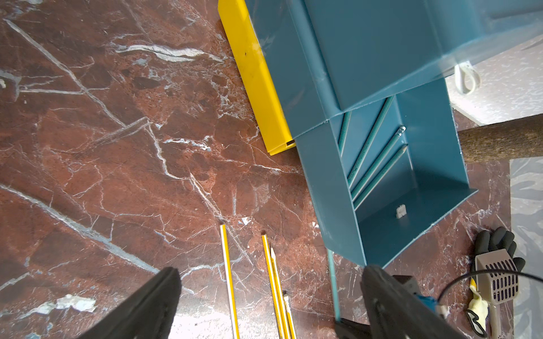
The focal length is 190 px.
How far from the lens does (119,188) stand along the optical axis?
21.3 cm

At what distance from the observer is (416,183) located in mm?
293

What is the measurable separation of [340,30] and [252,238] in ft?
0.759

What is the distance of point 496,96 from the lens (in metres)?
0.474

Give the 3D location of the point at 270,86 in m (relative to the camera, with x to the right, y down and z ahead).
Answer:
(0.001, -0.084, 0.208)

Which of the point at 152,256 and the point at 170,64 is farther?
the point at 170,64

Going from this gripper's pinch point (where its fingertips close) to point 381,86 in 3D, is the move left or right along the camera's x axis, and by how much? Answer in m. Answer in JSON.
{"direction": "right", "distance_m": 0.069}

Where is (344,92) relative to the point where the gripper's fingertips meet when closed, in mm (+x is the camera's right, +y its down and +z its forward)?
(53, -102, 42)

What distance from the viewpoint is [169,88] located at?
0.797 ft

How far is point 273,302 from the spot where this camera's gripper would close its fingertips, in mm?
205

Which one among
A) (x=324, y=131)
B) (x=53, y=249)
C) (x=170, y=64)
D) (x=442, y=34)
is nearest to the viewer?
(x=442, y=34)

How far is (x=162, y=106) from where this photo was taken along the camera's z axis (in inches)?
9.36

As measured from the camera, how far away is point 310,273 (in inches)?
11.26

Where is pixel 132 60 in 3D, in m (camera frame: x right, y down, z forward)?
(-0.168, -0.123, 0.231)

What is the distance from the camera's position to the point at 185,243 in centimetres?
23.0

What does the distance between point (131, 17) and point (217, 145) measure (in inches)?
7.10

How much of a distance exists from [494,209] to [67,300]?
85.5 centimetres

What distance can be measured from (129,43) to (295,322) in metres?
0.405

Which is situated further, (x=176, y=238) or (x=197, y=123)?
(x=197, y=123)

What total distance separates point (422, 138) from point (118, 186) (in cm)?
39.4

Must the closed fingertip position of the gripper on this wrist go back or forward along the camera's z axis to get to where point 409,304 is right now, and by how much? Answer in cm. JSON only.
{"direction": "back", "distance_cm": 2.9}

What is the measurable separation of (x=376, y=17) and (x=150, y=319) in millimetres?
177

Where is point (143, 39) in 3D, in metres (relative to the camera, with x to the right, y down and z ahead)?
(-0.159, -0.151, 0.238)

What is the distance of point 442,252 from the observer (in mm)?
405

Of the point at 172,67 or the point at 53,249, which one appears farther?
the point at 172,67

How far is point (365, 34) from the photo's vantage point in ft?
0.378

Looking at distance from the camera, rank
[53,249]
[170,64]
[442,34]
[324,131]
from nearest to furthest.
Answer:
[442,34]
[324,131]
[53,249]
[170,64]
